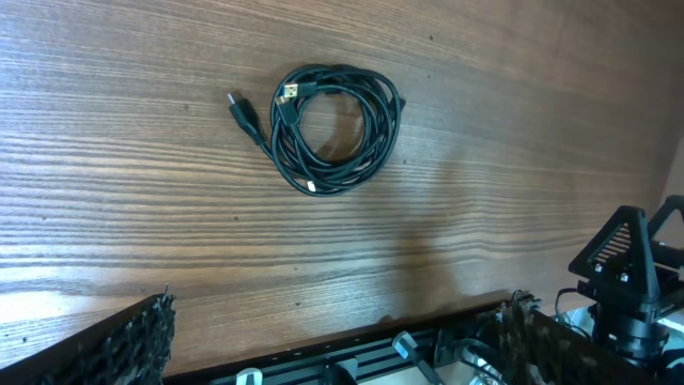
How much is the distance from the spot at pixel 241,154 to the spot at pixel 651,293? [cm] 38.0
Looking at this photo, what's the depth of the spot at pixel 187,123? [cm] 30.0
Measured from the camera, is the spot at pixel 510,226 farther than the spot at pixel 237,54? Yep.
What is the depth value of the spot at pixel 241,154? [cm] 32.7
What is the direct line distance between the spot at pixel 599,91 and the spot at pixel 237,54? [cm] 57.1
